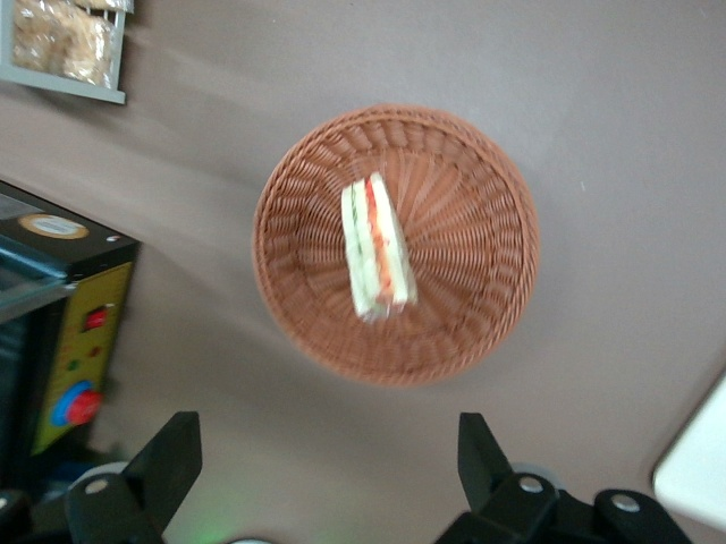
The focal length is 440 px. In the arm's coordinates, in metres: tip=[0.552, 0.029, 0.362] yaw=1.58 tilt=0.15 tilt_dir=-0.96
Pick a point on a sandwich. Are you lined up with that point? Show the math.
Sandwich: at (374, 248)
Going straight down, the gripper lands at: (383, 269)
Error right in the image ≈ -0.009 m
Error up in the image ≈ 0.015 m
Image right, in the arm's axes = (cos(yaw), sin(yaw)) = (cos(1.58), sin(1.58)) = (-0.009, 1.000)
Image up, in the arm's axes = (-sin(yaw), cos(yaw)) = (-1.000, -0.009)
Move = error right × image right + error up × image up = -0.009 × (-0.009, 1.000) + 0.015 × (-1.000, -0.009) = (-0.015, -0.009) m
Target = tip + move = (0.552, 0.029) + (-0.015, -0.009) = (0.537, 0.020) m
Distance to move = √((-0.015)² + (-0.009)²) = 0.017 m
Lined up (within 0.02 m)? 0.017 < 0.02, so yes
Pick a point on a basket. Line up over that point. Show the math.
Basket: at (475, 295)
Going straight down, the gripper lands at: (383, 269)
Error right in the image ≈ 0.097 m
Error up in the image ≈ -0.051 m
Image right, in the arm's axes = (cos(yaw), sin(yaw)) = (cos(1.58), sin(1.58)) = (-0.009, 1.000)
Image up, in the arm's axes = (-sin(yaw), cos(yaw)) = (-1.000, -0.009)
Move = error right × image right + error up × image up = 0.097 × (-0.009, 1.000) + (-0.051) × (-1.000, -0.009) = (0.050, 0.097) m
Target = tip + move = (0.552, 0.029) + (0.050, 0.097) = (0.602, 0.126) m
Distance to move = √(0.050² + 0.097²) = 0.109 m
Already lined up (within 0.02 m)? 0.109 ≥ 0.02, so no
